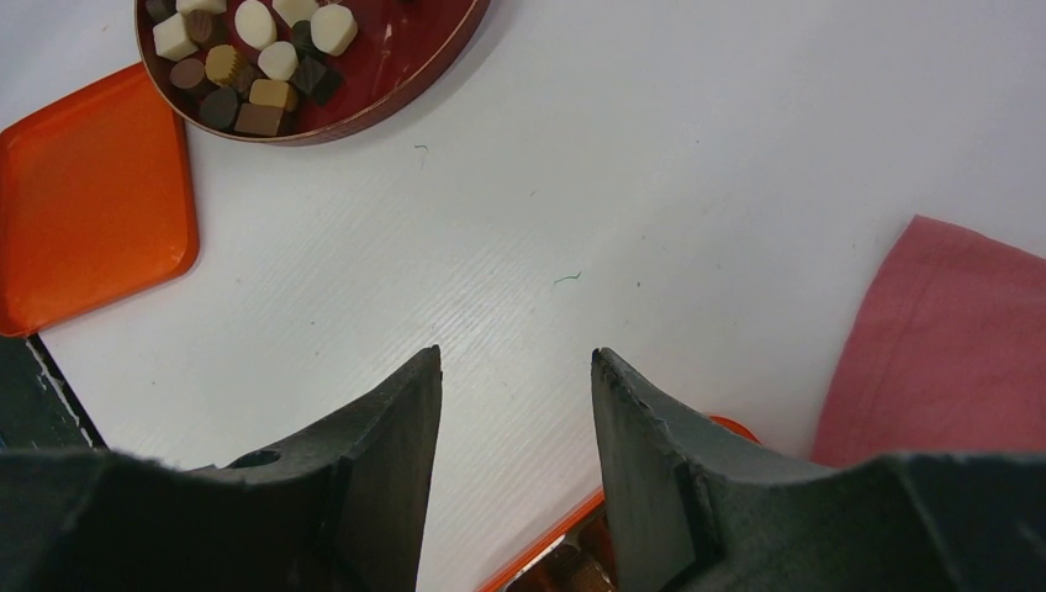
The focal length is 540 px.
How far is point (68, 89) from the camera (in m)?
0.451
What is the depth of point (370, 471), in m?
0.077
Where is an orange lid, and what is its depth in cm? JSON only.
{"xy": [99, 237], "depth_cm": 40.6}
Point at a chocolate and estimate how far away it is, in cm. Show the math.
Position in the image: (220, 107)
Edges: (213, 128), (226, 86)
Span in pixels = √((226 − 213)² + (128 − 86)²) = 44 px
Physical span ≈ 3.2 cm
Depth = focal length × physical span / span in pixels = 540 × 3.2 / 44 = 39.3 cm
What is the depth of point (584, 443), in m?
0.295
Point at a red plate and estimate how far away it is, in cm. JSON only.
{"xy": [416, 33], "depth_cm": 36.7}
